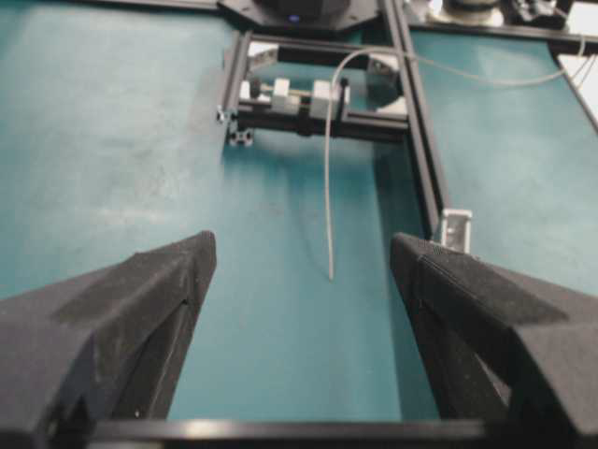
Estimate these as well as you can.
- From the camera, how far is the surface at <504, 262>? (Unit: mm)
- approximately 455 mm
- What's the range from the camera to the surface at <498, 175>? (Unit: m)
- approximately 0.536 m
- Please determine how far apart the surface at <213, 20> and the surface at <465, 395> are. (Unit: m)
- approximately 0.671 m
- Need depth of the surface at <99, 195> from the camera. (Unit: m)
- approximately 0.472 m
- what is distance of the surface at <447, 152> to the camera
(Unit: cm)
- approximately 55.6 cm
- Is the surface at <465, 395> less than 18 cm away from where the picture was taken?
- yep
